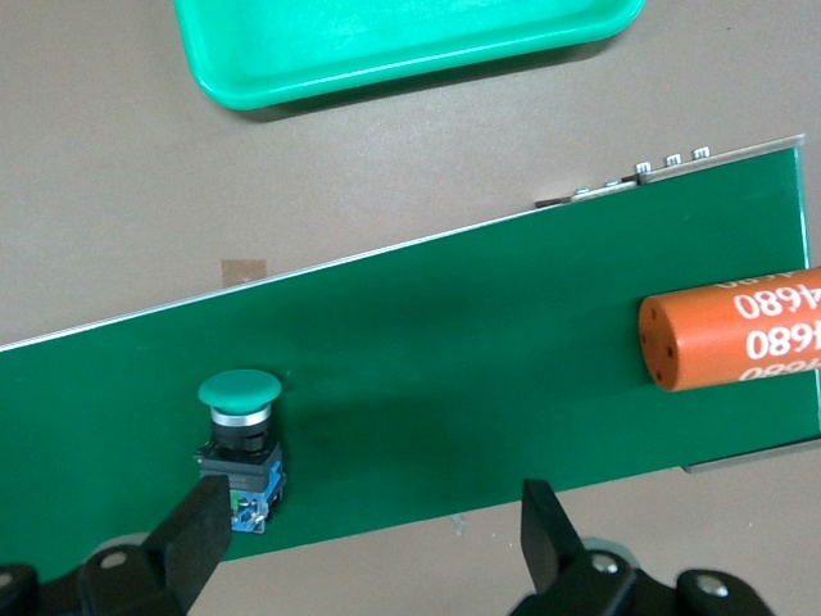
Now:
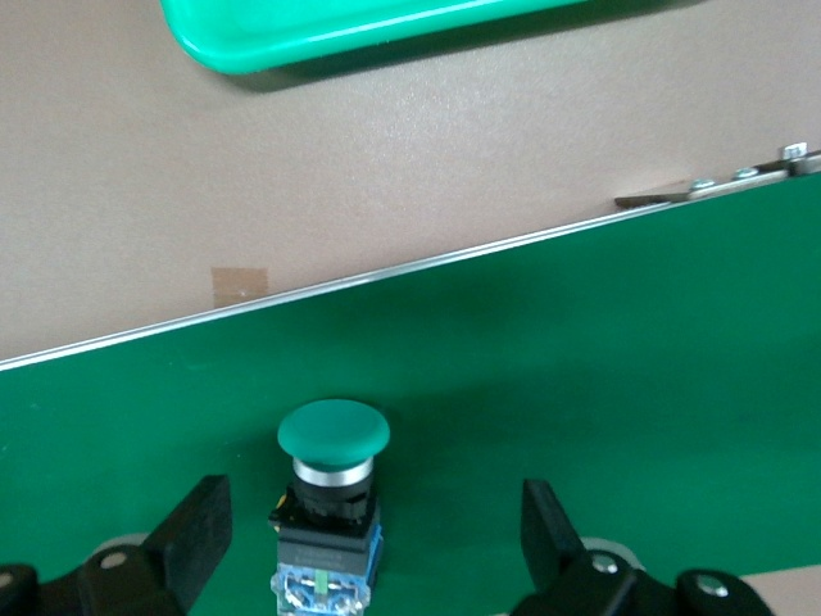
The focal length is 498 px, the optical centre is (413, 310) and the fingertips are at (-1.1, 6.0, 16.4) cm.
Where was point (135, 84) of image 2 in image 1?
[161, 115]
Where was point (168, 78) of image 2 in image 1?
[188, 112]
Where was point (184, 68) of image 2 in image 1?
[201, 104]
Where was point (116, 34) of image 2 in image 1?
[146, 77]
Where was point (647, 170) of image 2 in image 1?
[558, 180]
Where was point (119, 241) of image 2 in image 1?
[145, 239]
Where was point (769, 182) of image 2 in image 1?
[624, 189]
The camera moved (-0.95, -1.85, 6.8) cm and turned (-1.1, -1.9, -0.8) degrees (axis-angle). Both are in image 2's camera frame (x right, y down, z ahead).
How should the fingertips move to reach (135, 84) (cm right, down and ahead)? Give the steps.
Same point in image 1: (161, 115)
Lens distortion: small
Without the rotation = (161, 115) rotated by (1.1, 1.9, 0.8) degrees = (182, 104)
Shift in x = 182 − 135 = 47 px
Pixels from centre = 182 − 413 = -231 px
Depth = (focal length × move right − pixels from centre × move ahead) ÷ shift = (498 × (-0.95) − (-231) × 6.8) ÷ 47 = (-473.1 − (-1570.8)) ÷ 47 = 1097.7 ÷ 47 = 23.4 cm
Right of the camera ≈ -13.3 cm
Down from the camera ≈ -10.8 cm
Offset = (right, down, depth) − fingertips = (-13.3, -10.8, 23.4) − (-1.1, 6.0, 16.4) = (-12.2, -16.8, 7.0) cm
If I closed now, would that point be between the fingertips? no
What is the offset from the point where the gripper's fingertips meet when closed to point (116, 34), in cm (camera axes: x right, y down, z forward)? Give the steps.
Same point in image 1: (146, 77)
Lens distortion: small
Without the rotation = (146, 77) rotated by (1.1, 1.9, 0.8) degrees = (168, 66)
Shift in x = 168 − 116 = 52 px
Pixels from centre = 168 − 413 = -245 px
Depth = (focal length × move right − pixels from centre × move ahead) ÷ shift = (498 × (-0.95) − (-245) × 6.8) ÷ 52 = (-473.1 − (-1666)) ÷ 52 = 1192.9 ÷ 52 = 22.9 cm
Right of the camera ≈ -13.9 cm
Down from the camera ≈ -12.9 cm
Offset = (right, down, depth) − fingertips = (-13.9, -12.9, 22.9) − (-1.1, 6.0, 16.4) = (-12.8, -18.9, 6.5) cm
If I closed now, would that point be between the fingertips? no
